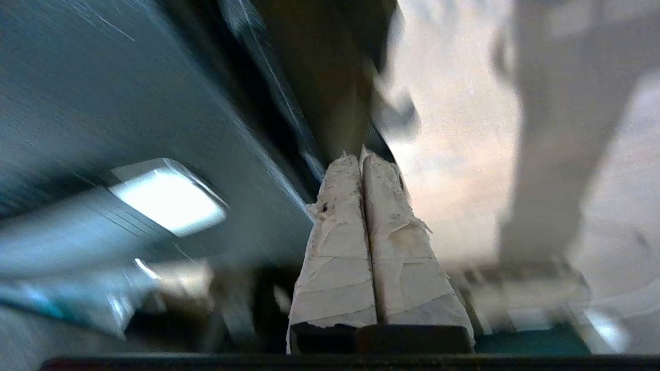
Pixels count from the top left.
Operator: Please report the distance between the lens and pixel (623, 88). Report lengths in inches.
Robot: about 10.4 inches
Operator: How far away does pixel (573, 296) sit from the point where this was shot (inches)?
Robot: about 26.2 inches
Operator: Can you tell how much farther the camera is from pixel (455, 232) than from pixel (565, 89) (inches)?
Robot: about 8.0 inches
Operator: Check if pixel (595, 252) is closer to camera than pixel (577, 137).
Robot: no
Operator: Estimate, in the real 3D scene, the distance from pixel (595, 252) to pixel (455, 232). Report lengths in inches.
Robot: about 9.2 inches
